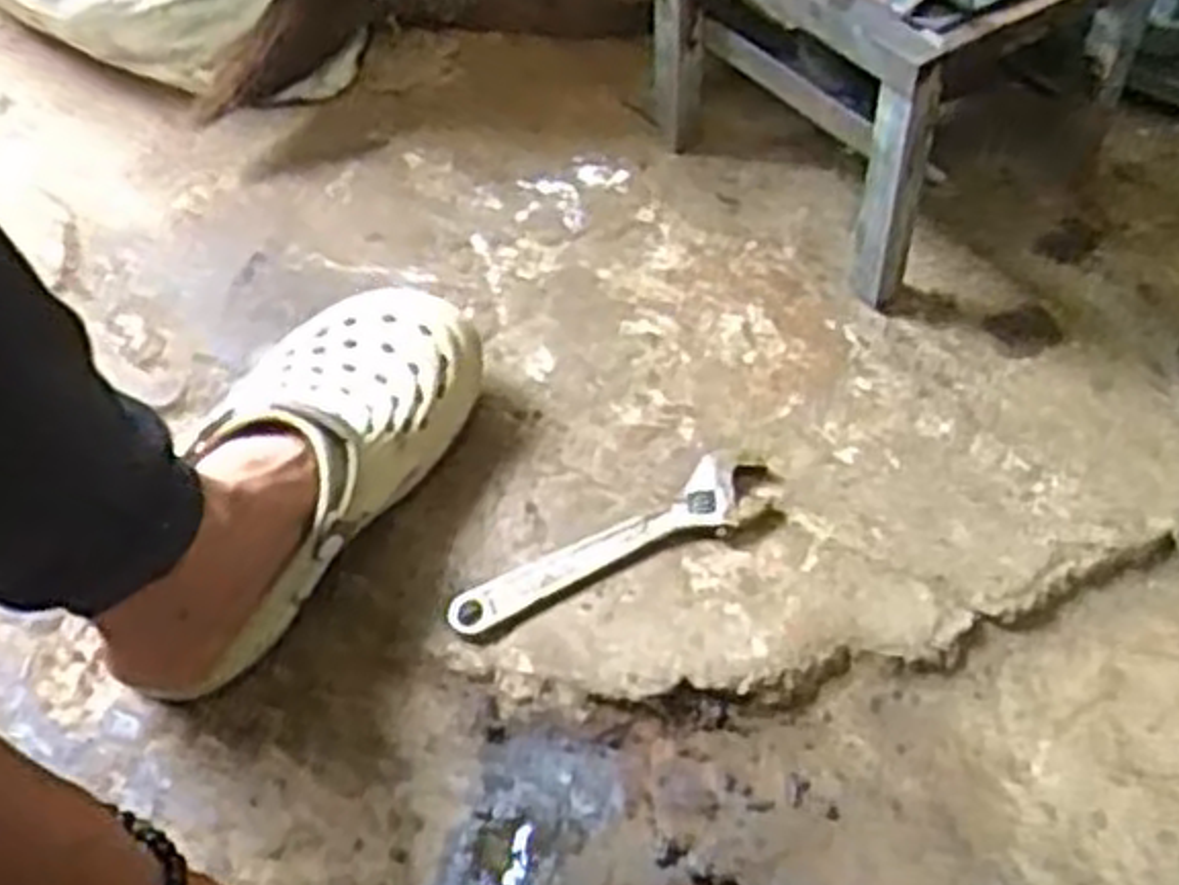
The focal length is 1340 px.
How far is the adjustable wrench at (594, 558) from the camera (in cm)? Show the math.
Opposite edges: (445, 615), (771, 470)
Real span across the line of sight: about 19.6 cm
Apparent span = sqrt((771 - 445)^2 + (615 - 470)^2) = 357 px
Depth = focal length * real span / apparent span = 1340 * 19.6 / 357 = 73.6 cm
